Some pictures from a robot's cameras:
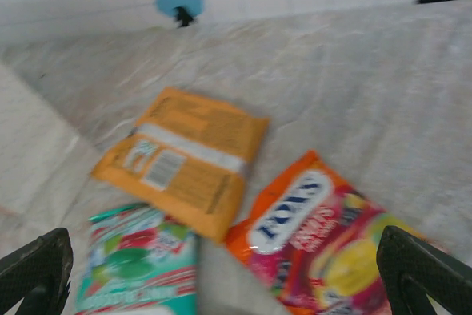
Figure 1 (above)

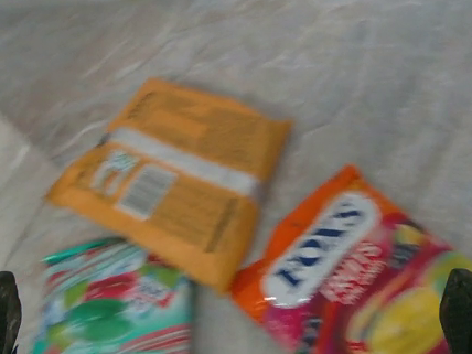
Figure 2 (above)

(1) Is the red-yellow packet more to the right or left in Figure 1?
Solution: Right
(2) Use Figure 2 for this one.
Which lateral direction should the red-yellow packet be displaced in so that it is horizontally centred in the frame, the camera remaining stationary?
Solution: Left
